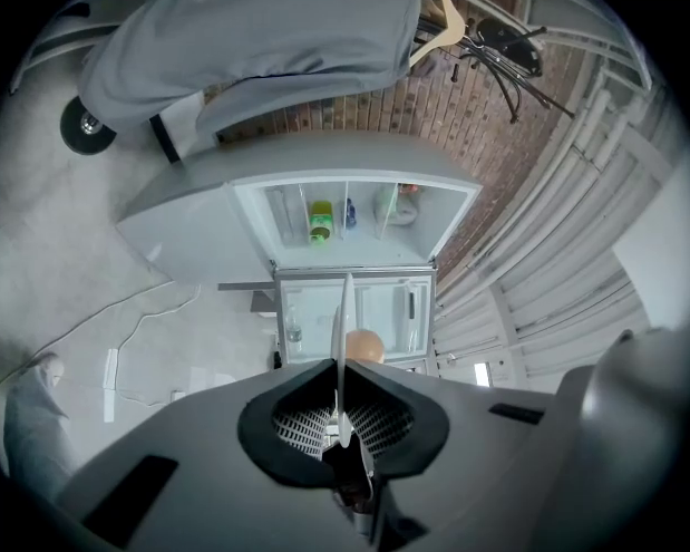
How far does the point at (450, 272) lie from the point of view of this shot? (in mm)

2058

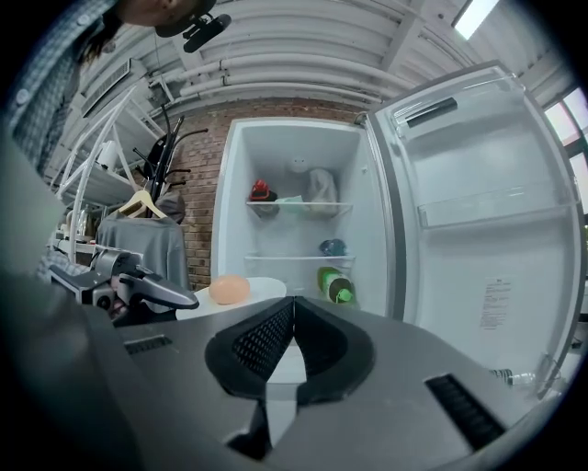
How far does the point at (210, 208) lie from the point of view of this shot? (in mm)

915

